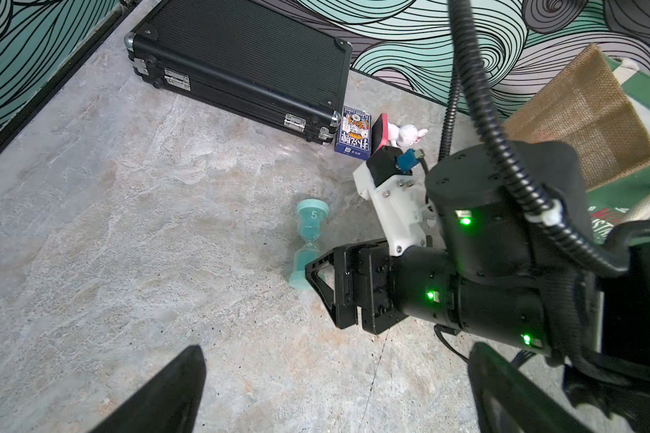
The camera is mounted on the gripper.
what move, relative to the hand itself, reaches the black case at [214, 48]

left: 173 millimeters; up: 103 millimeters; forward: 366 millimeters

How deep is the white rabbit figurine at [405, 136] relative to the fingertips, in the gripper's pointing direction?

about 401 millimeters

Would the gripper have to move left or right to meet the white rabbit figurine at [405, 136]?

right

